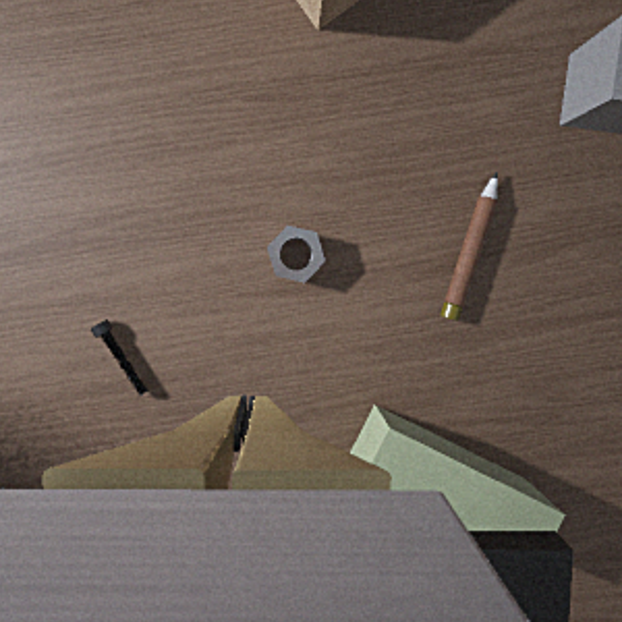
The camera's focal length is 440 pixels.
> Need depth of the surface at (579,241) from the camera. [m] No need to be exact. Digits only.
0.30
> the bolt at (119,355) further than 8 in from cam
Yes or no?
Yes
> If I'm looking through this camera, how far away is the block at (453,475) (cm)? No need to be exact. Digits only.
26
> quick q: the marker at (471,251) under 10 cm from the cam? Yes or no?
No
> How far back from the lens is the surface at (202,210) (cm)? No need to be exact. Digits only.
28
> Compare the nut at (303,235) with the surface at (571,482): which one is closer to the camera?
nut at (303,235)
